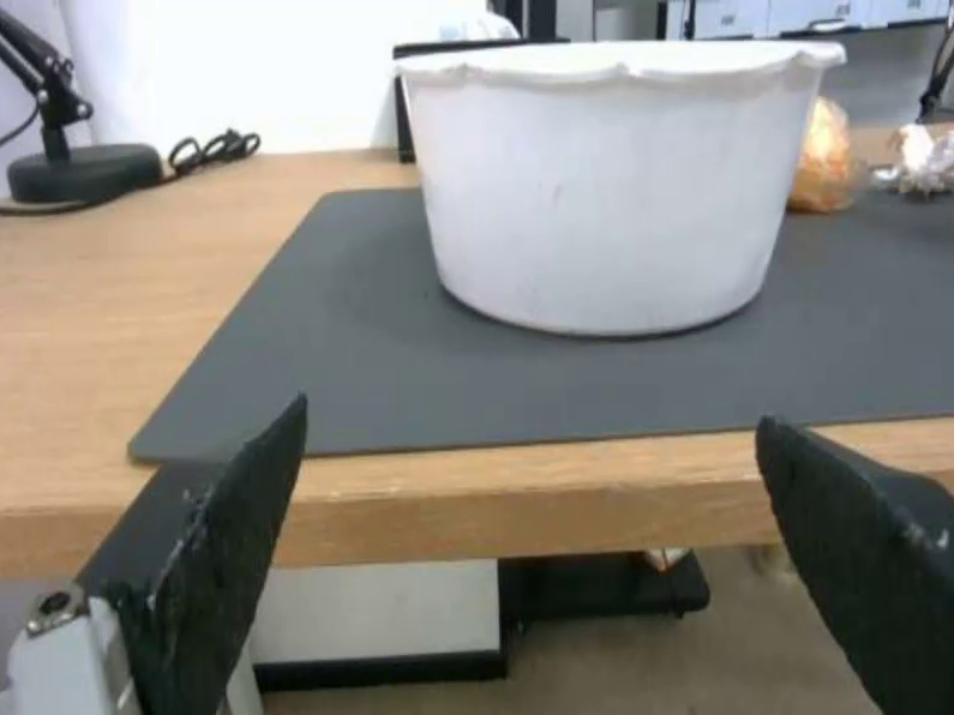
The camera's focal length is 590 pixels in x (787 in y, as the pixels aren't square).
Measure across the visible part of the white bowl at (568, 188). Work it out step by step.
True size ≈ 17.5 cm
Edge pixels: (422, 190), (790, 186)
Size in the image = √((790 − 422)² + (190 − 186)²) = 368 px
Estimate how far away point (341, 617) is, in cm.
115.8
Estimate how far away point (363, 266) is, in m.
0.375
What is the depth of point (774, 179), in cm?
26.0
